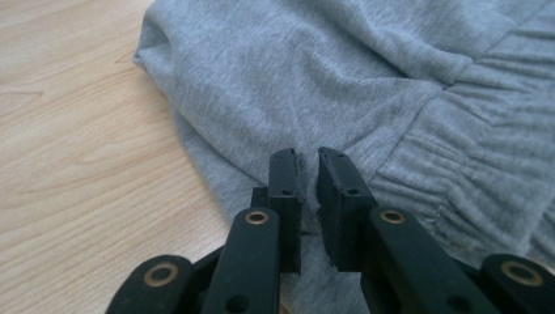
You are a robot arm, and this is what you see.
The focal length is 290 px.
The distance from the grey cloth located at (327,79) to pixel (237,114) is 35 mm.
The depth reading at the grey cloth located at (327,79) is 102 mm.
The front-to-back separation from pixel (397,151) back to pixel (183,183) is 30 mm.
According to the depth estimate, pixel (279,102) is 102 mm from the camera.
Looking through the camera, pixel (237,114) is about 101 mm away.
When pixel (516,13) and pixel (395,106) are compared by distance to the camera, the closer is pixel (395,106).
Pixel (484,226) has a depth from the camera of 81 mm.
